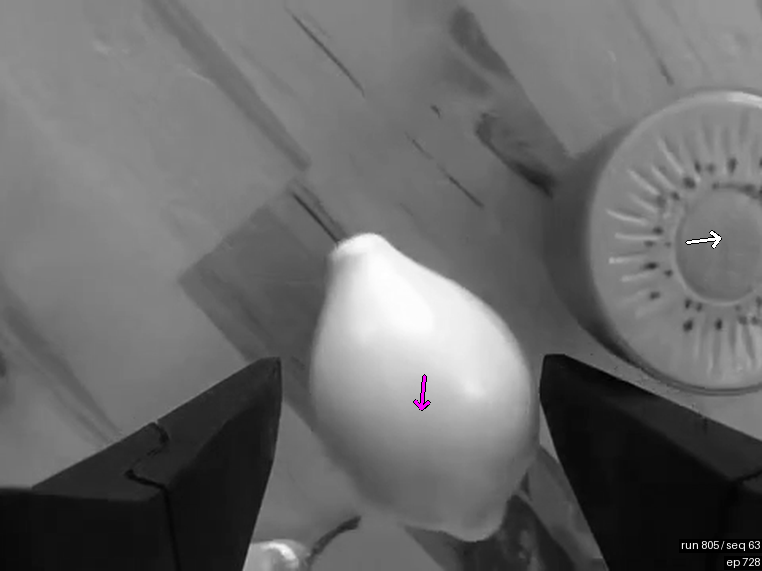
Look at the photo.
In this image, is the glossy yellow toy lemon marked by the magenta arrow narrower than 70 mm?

yes

